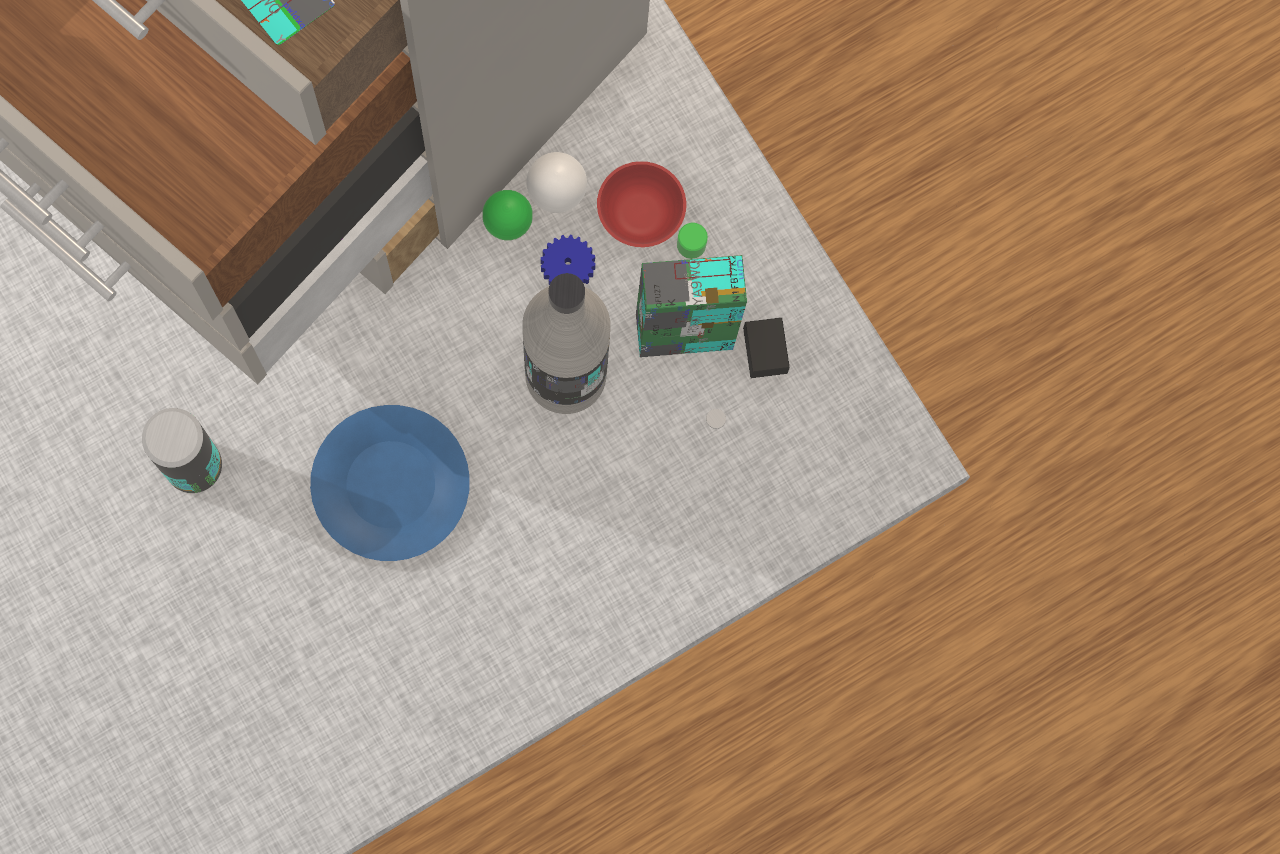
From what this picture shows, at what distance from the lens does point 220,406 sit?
229.9 centimetres

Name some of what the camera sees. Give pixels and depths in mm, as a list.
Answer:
- cylinder (692, 240): 2316 mm
- bottle (566, 345): 2100 mm

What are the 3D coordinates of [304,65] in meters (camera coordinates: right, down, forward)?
(-0.248, -0.267, 1.835)

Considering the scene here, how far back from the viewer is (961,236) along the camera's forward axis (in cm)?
320.6

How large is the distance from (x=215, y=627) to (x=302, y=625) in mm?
79

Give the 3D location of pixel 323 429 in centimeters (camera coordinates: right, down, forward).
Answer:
(-29.3, 0.2, 229.8)

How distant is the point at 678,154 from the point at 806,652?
921 mm

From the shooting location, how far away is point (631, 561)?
2.282 meters

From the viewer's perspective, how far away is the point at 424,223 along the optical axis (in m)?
2.259

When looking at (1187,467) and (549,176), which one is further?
(1187,467)

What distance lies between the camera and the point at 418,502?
228.3cm

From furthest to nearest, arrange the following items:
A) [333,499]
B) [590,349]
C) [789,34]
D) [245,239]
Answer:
[789,34] → [333,499] → [590,349] → [245,239]

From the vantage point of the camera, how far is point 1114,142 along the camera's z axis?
3239 mm

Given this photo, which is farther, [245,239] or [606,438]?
[606,438]

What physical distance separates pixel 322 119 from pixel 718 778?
57.11 inches

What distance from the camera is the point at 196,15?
1.752 meters

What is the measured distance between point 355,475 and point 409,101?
0.458 metres

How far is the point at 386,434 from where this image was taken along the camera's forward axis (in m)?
2.292
